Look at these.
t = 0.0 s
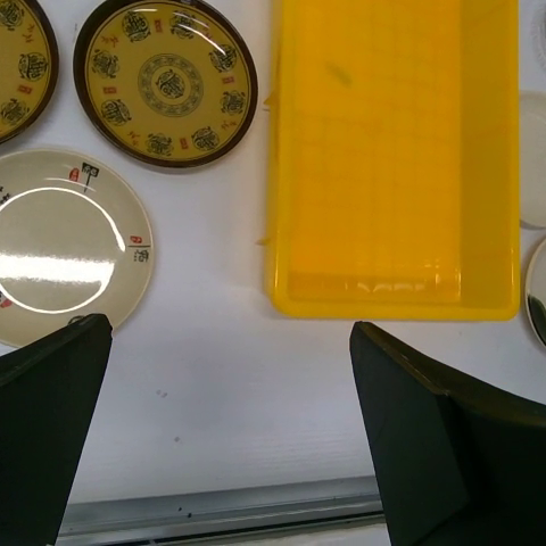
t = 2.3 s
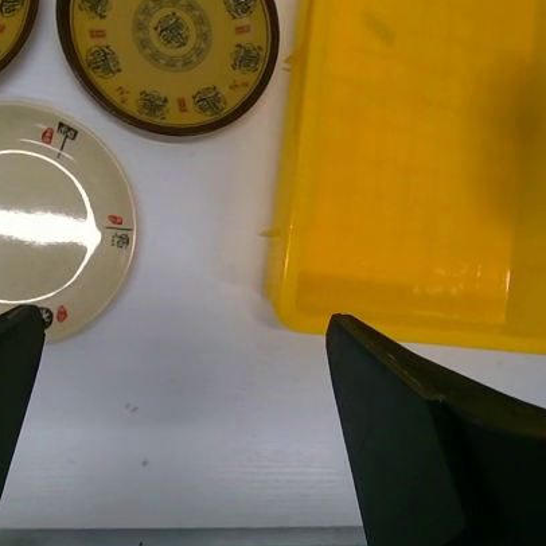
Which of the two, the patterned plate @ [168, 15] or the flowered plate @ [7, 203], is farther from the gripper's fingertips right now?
patterned plate
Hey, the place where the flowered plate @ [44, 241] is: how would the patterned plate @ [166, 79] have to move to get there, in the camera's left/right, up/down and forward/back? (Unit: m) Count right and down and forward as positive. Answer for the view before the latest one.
(-0.088, +0.141, -0.033)
